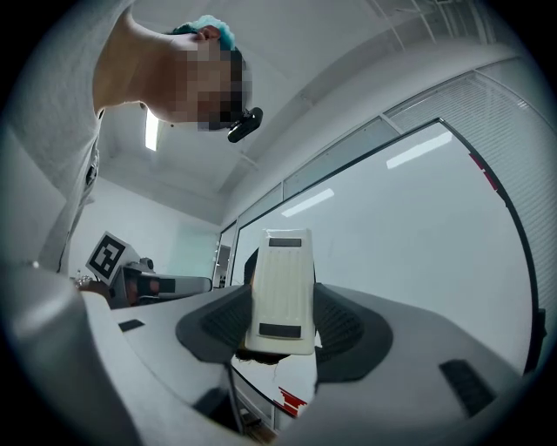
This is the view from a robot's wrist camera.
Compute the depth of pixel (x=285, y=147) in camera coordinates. 1.630 m
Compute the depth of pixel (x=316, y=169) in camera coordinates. 1.072 m
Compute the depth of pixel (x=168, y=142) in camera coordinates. 1.758 m
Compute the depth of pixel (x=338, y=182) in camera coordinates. 0.448 m
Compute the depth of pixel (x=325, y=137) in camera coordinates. 1.075 m
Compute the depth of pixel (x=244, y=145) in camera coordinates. 1.960 m
